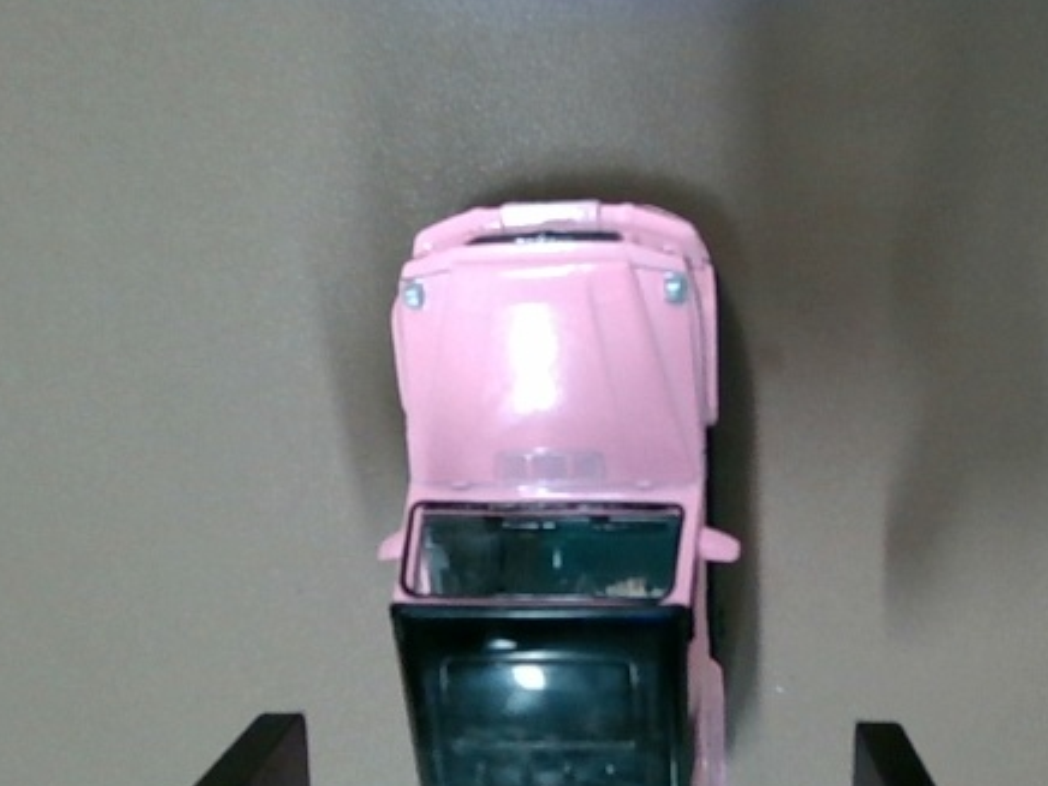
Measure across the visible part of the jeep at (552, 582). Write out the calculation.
True size ≈ 4.7 cm
Edges: (396, 577), (704, 587)
Apparent size = √((704 - 396)² + (587 - 577)²) = 308 px
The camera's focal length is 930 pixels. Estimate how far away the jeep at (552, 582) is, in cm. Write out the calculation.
Depth = focal length · true size / apparent size = 930 · 4.7 / 308 = 14.2 cm
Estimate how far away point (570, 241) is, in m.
0.142
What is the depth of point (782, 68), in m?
0.147
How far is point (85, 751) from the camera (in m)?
0.215
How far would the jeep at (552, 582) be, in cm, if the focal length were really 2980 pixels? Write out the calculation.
Depth = focal length · true size / apparent size = 2980 · 4.7 / 308 = 45.5 cm
